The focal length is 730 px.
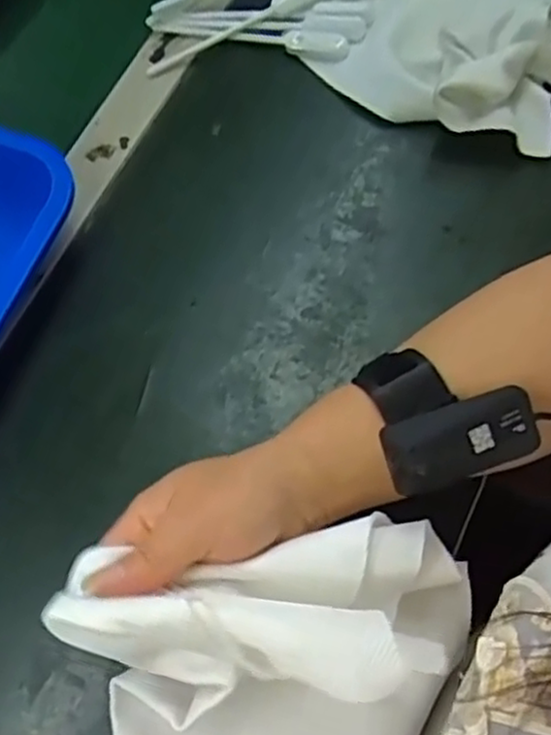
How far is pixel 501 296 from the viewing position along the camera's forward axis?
387 mm

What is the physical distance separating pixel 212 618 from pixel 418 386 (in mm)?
146

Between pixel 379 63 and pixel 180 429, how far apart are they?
28.5cm

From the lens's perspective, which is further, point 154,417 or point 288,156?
point 288,156

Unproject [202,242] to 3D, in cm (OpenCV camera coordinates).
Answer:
(-4.8, -8.0, 48.2)

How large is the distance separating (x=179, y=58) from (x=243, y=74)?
48 millimetres

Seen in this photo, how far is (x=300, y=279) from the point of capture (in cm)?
46.8

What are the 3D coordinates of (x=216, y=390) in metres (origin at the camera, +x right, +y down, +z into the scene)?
(-0.036, 0.015, 0.442)

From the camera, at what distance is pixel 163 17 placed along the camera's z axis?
1.805ft

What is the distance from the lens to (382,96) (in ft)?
1.671

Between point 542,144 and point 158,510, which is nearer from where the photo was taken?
point 158,510

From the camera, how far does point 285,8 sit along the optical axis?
546mm

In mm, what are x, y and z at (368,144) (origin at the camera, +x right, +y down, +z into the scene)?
(62, -149, 505)

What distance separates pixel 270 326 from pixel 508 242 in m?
0.162

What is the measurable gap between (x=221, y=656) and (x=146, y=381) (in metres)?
0.186

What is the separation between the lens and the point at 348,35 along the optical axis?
538 millimetres

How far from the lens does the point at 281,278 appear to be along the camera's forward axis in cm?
47.1

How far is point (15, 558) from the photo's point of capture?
1.353 ft

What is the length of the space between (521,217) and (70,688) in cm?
38.7

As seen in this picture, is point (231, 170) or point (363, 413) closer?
point (363, 413)

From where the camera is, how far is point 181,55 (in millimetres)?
545

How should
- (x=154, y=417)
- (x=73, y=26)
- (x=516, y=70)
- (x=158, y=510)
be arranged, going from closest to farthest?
(x=158, y=510) → (x=154, y=417) → (x=516, y=70) → (x=73, y=26)

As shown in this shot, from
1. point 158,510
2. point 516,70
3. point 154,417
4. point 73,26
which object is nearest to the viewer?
point 158,510
